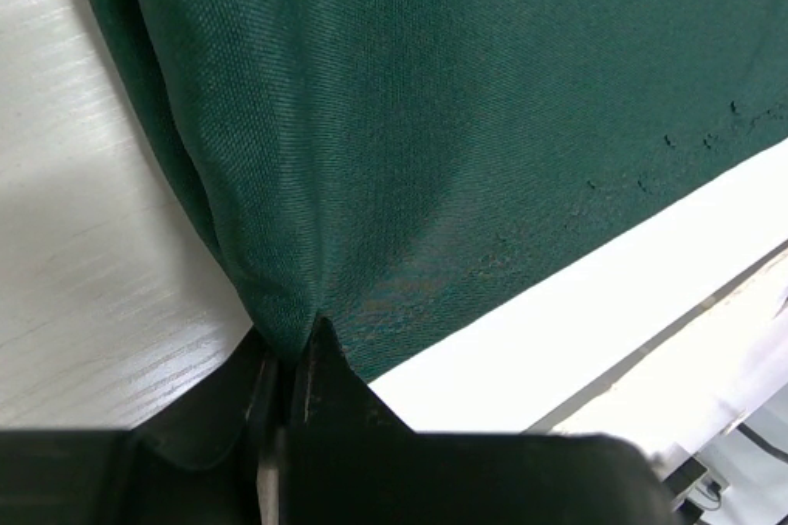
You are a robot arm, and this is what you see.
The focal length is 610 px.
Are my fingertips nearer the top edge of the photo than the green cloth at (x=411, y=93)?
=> no
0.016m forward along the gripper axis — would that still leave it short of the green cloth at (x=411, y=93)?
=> yes
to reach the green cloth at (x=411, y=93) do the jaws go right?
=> yes
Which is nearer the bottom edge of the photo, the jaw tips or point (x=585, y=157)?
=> the jaw tips
